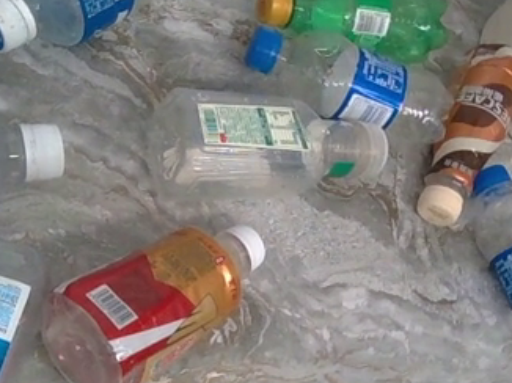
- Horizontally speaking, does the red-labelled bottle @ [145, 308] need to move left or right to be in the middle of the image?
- Right.
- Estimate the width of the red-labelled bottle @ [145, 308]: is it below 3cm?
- No.
